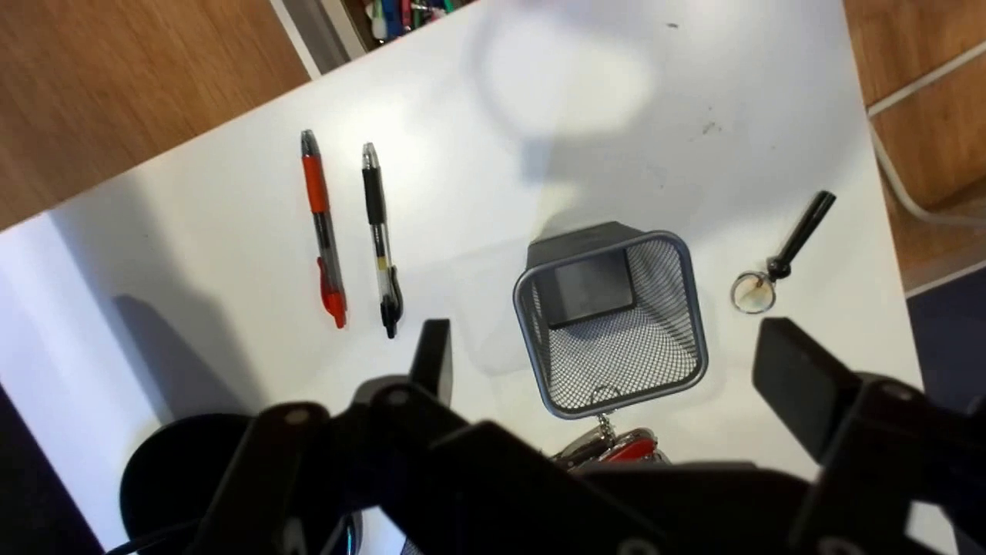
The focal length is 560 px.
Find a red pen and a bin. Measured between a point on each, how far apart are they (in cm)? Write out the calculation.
Red pen: at (323, 224), depth ~ 39.7 cm
Bin: at (616, 340), depth ~ 41.5 cm
Offset in the image plane ~ 22.6 cm
Depth offset = 41.5 - 39.7 = 1.8 cm
Distance = sqrt(offset in the image plane**2 + depth offset**2) = sqrt(22.6**2 + 1.8**2) = 22.7 cm
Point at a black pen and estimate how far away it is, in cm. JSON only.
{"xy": [377, 220], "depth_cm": 39.7}
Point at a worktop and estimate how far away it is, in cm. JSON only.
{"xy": [477, 177], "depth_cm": 39.7}
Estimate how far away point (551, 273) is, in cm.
41.7
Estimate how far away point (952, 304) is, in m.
1.08
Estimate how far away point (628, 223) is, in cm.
41.0
